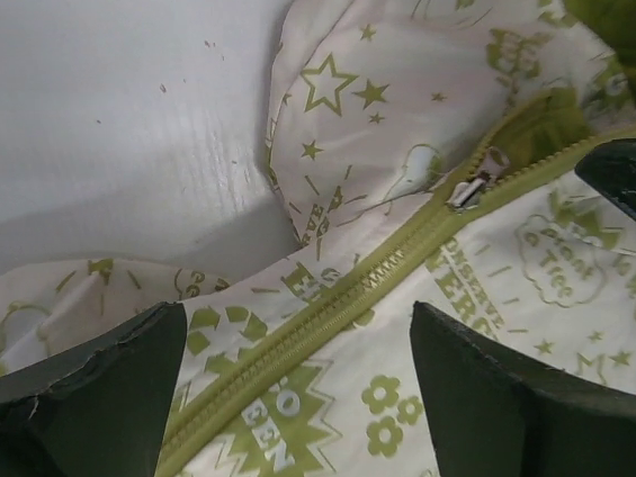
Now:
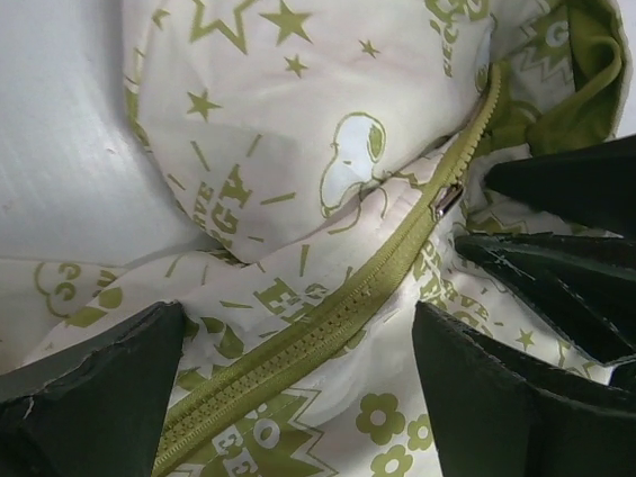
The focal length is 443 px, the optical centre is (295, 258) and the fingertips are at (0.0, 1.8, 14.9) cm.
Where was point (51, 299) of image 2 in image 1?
[182, 295]
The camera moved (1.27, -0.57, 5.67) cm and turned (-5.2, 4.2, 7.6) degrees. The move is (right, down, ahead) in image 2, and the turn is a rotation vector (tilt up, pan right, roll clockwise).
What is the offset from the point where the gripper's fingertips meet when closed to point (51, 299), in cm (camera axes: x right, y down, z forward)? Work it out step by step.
Match in image 1: (182, 295)
Lens distortion: small
Without the rotation = (182, 295) rotated by (5.2, -4.2, -7.6) degrees = (151, 272)
Shift in x = 151 - 51 = 100 px
Pixels from centre = 151 - 295 = -144 px
Depth = (focal length * move right - pixels from centre * move ahead) / shift = (443 * 1.27 - (-144) * 5.67) / 100 = (562.61 - (-816.48)) / 100 = 1379.09 / 100 = 13.8 cm
Right of the camera = (x - centre x) * depth / focal length = (51 - 295) * 13.8 / 443 = -7.6 cm
Down from the camera = (y - centre y) * depth / focal length = (299 - 258) * 13.8 / 443 = 1.3 cm
Offset = (right, down, depth) - fingertips = (-7.6, 1.3, 13.8) - (0.0, 1.8, 14.9) = (-7.6, -0.5, -1.1) cm
If I closed now, would that point be between the fingertips? no
